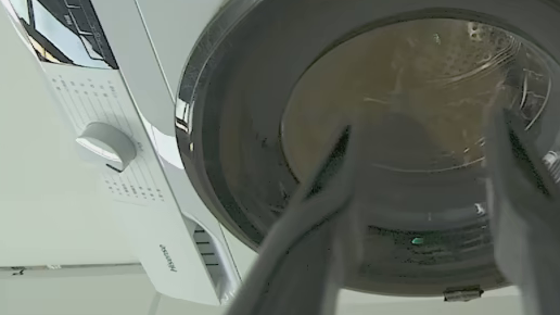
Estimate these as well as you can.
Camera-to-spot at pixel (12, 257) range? 161.4 cm
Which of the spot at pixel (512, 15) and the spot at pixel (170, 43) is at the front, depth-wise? The spot at pixel (512, 15)
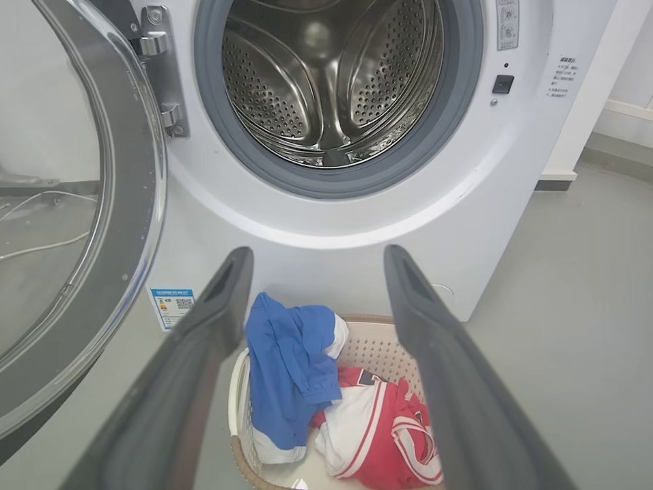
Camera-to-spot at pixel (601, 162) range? 145.4 cm
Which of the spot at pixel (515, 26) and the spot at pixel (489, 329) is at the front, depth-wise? The spot at pixel (515, 26)
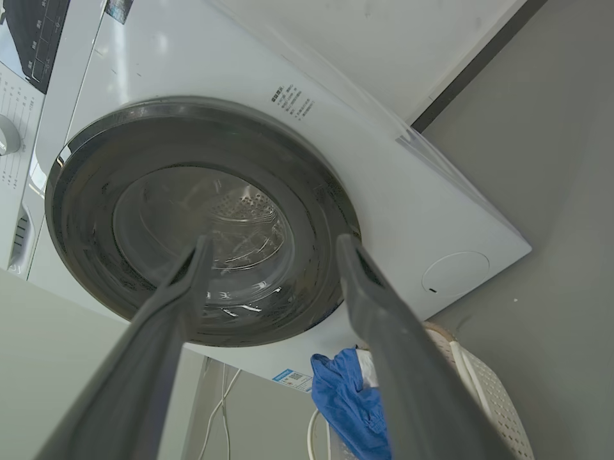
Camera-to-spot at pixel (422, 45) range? 88.7 cm
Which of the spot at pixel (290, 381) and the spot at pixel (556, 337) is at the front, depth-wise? The spot at pixel (556, 337)
